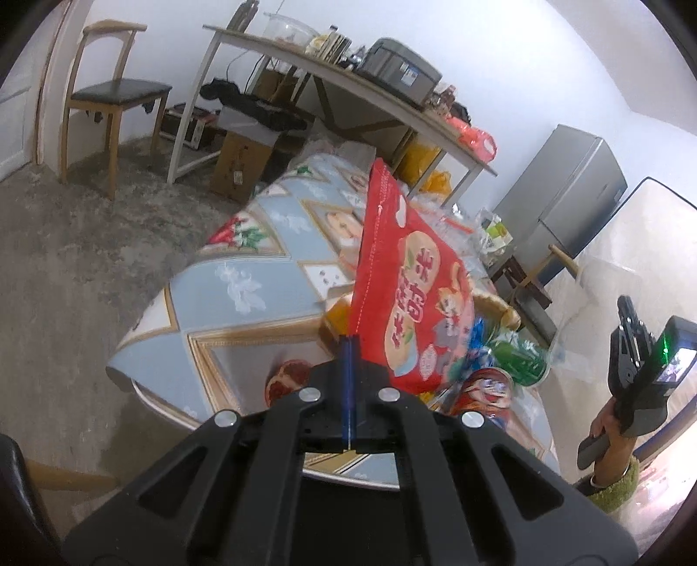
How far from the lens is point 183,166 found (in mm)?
1072

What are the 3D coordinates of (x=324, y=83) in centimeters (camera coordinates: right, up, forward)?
(-17.4, 131.8, 146.5)

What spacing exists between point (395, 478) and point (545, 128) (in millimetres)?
2692

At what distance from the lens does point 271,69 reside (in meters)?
1.23

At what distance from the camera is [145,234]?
751mm

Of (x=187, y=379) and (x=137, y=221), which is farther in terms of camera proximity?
(x=137, y=221)

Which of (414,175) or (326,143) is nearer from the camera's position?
(326,143)

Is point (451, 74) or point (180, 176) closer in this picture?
point (180, 176)

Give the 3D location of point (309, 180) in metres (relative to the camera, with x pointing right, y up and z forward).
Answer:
(-0.081, 0.192, 0.500)

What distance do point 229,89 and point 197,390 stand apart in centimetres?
118.3

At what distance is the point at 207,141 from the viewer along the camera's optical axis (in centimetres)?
132.8

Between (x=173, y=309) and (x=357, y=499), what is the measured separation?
22.3cm

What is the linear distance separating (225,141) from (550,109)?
254.7 cm

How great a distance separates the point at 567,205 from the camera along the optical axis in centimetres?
143.8

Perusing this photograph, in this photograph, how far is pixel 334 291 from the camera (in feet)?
1.00

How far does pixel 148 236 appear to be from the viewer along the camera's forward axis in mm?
753

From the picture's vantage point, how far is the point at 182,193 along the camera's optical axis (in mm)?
1001

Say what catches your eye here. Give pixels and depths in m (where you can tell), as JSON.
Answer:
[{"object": "patterned table", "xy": [244, 279], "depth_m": 0.239}, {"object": "green bottle", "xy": [519, 357], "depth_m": 0.326}, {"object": "red snack bag", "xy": [410, 296]}]
